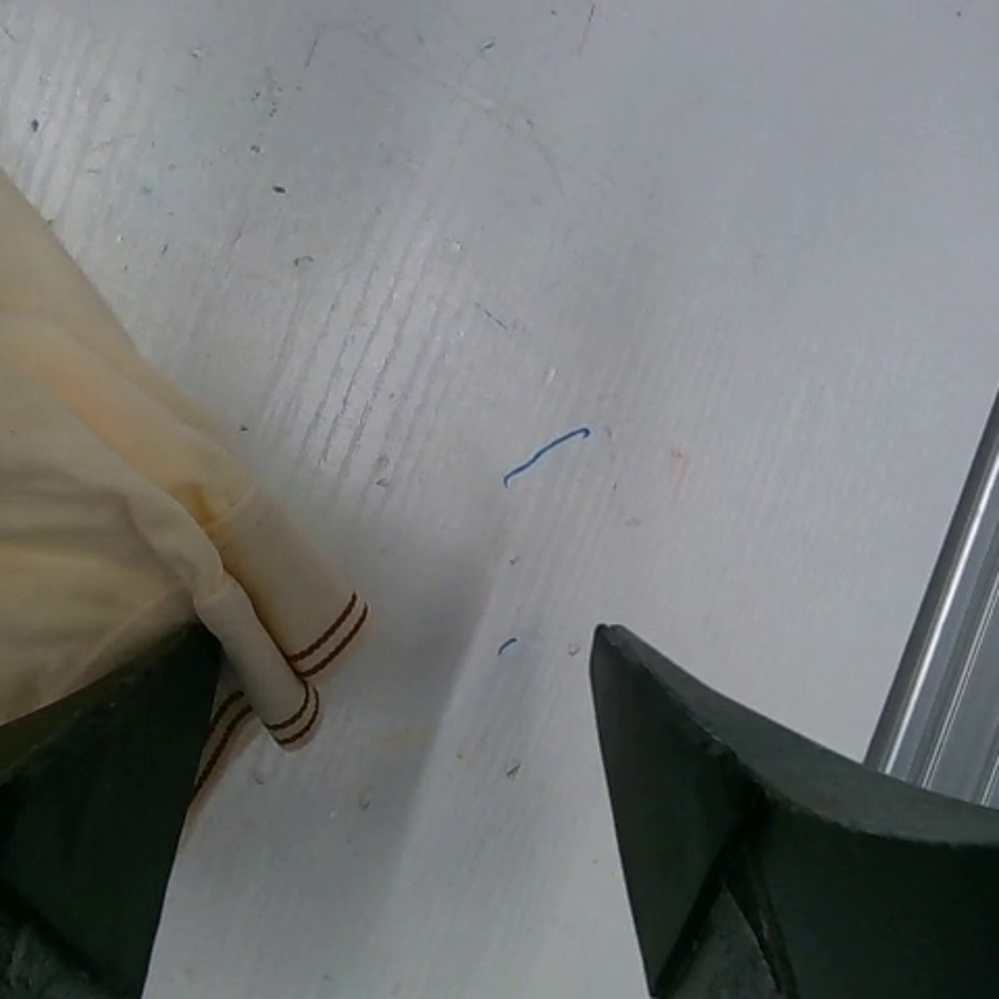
Compared with the jaws, the cloth at (7, 504) is off to the left.
The estimated depth of the cloth at (7, 504) from the camera is 5.0 in.
